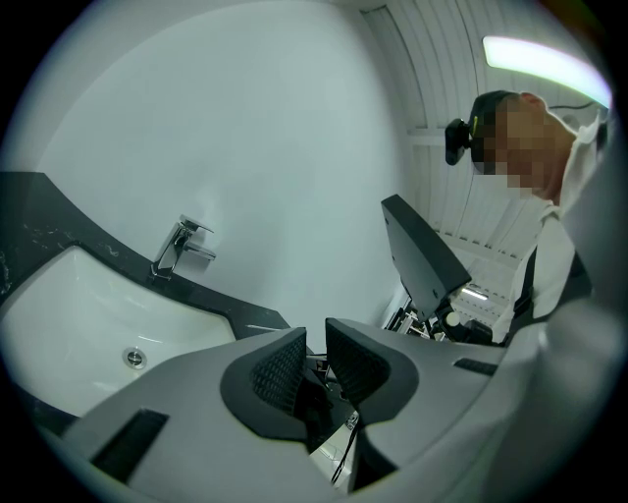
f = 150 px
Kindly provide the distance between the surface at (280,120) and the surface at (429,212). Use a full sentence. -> A string stretched from the surface at (280,120) to the surface at (429,212) would measure 249.0 cm.
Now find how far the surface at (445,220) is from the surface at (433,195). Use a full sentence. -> The Euclidean distance from the surface at (433,195) to the surface at (445,220) measures 52.7 cm.
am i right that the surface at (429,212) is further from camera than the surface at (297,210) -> Yes.
